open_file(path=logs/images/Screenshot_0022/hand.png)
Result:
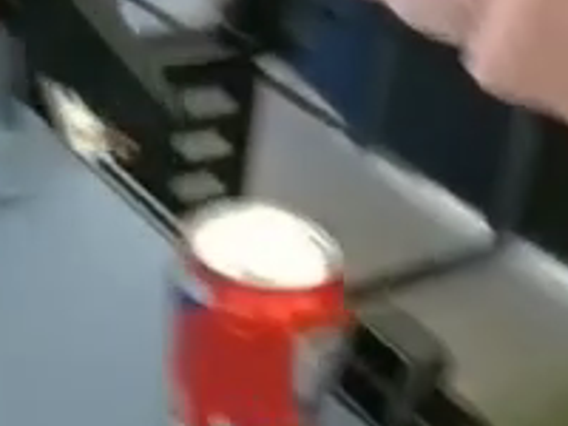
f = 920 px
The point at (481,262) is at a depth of 2.46 m.
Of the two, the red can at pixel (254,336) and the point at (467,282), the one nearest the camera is the red can at pixel (254,336).
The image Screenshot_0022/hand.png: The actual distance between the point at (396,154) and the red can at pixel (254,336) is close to 2.54 m.
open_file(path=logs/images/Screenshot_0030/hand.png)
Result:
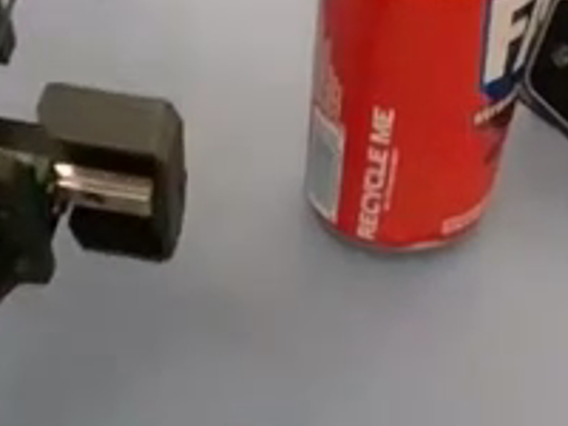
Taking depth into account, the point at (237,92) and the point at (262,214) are 0.07 m apart.
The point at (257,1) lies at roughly 0.45 m from the camera.
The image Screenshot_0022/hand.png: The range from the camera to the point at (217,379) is 0.34 m.
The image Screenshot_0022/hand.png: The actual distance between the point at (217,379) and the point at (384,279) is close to 1.98 m.
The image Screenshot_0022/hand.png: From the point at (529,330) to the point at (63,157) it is 1.71 m.
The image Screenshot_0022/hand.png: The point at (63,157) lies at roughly 0.68 m from the camera.
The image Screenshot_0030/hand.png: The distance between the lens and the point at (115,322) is 0.30 m.
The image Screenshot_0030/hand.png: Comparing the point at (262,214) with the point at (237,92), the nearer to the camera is the point at (262,214).
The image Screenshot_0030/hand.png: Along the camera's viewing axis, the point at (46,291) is 0.31 m out.
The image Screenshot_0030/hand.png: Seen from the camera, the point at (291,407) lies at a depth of 0.28 m.
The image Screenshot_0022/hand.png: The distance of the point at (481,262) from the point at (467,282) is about 0.12 m.
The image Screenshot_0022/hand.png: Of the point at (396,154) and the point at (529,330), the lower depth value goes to the point at (529,330).
